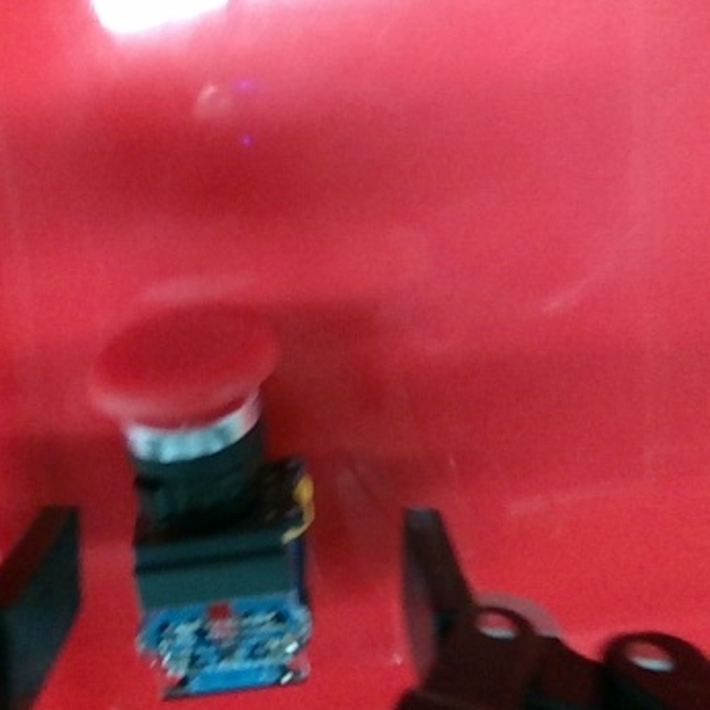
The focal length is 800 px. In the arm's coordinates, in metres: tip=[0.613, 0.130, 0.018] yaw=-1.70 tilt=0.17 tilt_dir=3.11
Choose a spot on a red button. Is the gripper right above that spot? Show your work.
Red button: at (206, 511)
Where the gripper would land: (239, 543)
Error right in the picture ≈ -0.006 m
Error up in the picture ≈ 0.012 m
Picture right, in the arm's axes = (cos(yaw), sin(yaw)) = (cos(-1.70), sin(-1.70)) = (-0.129, -0.992)
Picture up, in the arm's axes = (-sin(yaw), cos(yaw)) = (0.992, -0.129)
Move = error right × picture right + error up × picture up = -0.006 × (-0.129, -0.992) + 0.012 × (0.992, -0.129) = (0.013, 0.004) m
Target = tip + move = (0.613, 0.130) + (0.013, 0.004) = (0.626, 0.134) m
Length of the move = √(0.013² + 0.004²) = 0.014 m
Lined up (within 0.02 m)? 0.014 < 0.02, so yes
